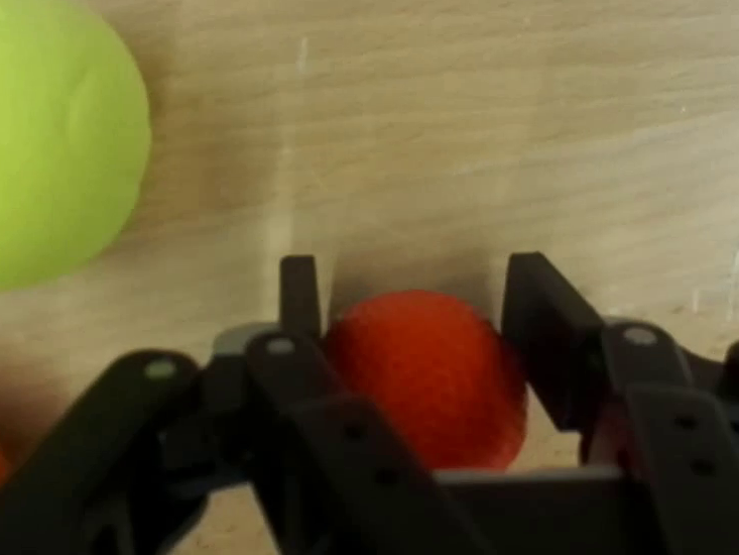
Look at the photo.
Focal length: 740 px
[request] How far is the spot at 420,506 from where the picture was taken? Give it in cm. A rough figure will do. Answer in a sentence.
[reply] The camera is 8 cm from the spot at 420,506.
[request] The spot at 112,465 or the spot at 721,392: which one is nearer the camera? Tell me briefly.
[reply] The spot at 112,465, I think.
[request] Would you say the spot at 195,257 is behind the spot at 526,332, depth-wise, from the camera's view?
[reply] yes
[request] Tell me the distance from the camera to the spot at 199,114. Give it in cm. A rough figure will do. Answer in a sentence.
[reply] I'd estimate 17 cm.
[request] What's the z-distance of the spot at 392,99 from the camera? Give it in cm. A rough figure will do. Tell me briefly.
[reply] 17 cm, roughly.
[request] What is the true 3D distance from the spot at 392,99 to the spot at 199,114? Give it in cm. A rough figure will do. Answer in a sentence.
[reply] My estimate is 4 cm.
